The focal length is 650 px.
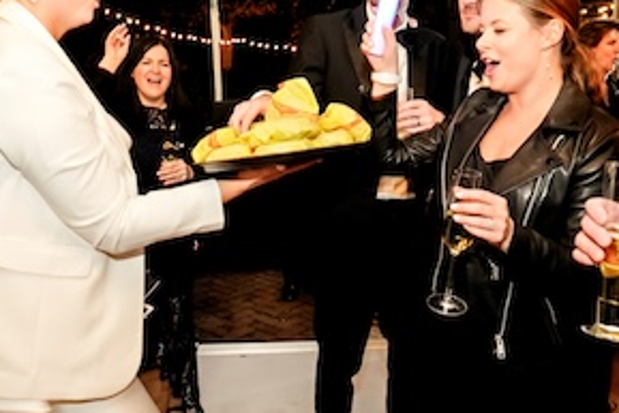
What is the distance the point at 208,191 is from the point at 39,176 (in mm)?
441

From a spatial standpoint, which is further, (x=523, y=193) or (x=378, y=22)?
(x=378, y=22)

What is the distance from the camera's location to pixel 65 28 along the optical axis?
5.78 ft

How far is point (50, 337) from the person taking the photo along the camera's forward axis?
1.62 metres

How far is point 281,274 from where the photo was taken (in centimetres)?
615

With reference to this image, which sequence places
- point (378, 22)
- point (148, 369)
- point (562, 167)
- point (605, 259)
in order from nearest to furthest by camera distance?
1. point (605, 259)
2. point (562, 167)
3. point (378, 22)
4. point (148, 369)

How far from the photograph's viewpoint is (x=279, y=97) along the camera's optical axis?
2.10 m

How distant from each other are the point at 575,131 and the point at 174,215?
1100 mm

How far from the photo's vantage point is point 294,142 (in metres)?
1.86

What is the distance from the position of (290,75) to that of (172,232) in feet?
4.53

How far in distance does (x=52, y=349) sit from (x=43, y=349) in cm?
2

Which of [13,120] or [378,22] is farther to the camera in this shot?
[378,22]

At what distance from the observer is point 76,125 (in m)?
1.54

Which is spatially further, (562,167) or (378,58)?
(378,58)

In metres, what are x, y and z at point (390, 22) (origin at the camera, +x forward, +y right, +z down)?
(2.29, 0.29, -0.65)

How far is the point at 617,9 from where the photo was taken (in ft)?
17.1

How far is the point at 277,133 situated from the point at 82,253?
2.03 ft

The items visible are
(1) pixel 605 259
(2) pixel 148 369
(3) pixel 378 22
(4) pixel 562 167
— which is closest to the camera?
(1) pixel 605 259

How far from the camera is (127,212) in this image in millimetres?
1616

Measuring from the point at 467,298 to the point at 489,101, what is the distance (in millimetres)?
702

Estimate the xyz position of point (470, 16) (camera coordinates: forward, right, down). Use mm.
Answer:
(2704, 671, -799)

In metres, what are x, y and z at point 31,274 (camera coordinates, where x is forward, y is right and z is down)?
(1.61, -0.69, 0.17)

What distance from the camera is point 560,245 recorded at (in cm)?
170
